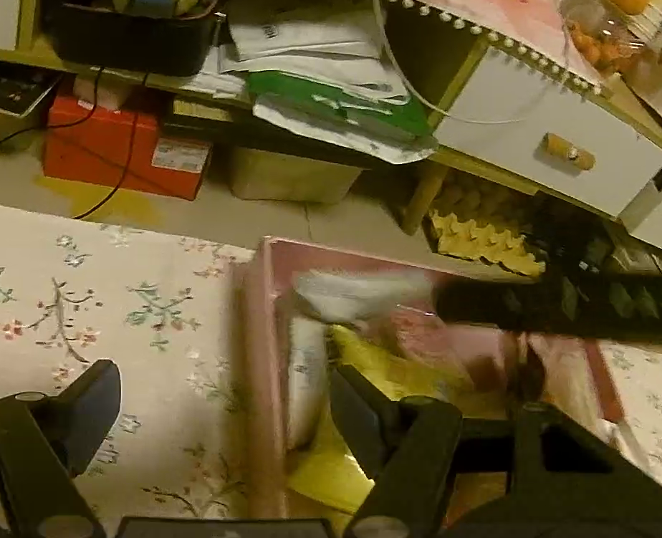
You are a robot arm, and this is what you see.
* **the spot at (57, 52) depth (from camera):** 54 centimetres
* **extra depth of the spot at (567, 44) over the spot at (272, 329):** 43 centimetres
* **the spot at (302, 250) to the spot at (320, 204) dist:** 61 centimetres
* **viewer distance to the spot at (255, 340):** 25 centimetres
